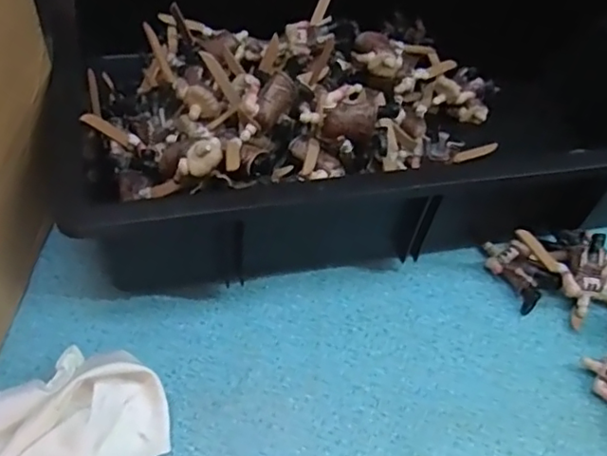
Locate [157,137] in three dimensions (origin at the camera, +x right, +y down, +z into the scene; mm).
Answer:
(-101, -62, 406)

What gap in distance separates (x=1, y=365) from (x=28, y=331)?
28mm

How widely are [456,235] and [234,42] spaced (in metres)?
0.257

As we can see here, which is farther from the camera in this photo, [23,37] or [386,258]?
[386,258]

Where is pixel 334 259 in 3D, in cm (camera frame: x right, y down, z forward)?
(2.3, 2.4, 42.7)

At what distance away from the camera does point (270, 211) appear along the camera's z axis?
41.6 centimetres

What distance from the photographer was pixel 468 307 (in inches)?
16.45

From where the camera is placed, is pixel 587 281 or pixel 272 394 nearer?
pixel 272 394

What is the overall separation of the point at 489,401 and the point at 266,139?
9.09 inches

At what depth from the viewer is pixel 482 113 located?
524 millimetres

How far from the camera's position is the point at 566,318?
1.371ft

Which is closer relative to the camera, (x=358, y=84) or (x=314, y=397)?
(x=314, y=397)

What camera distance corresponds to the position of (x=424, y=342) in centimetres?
39.6

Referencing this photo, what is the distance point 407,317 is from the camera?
15.99 inches

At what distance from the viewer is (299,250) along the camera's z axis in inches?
16.64

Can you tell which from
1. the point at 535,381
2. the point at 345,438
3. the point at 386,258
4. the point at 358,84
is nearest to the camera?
the point at 345,438

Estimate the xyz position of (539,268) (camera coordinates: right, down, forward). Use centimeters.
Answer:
(16.8, 3.0, 41.9)

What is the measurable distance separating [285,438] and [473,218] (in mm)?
213

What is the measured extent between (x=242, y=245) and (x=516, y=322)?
0.203 meters

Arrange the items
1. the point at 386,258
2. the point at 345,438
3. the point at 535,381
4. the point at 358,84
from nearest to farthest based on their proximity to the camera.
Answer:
the point at 345,438, the point at 535,381, the point at 386,258, the point at 358,84

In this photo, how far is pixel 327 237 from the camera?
425 millimetres

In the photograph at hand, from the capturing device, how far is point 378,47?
474 millimetres

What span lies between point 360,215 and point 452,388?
0.135 meters
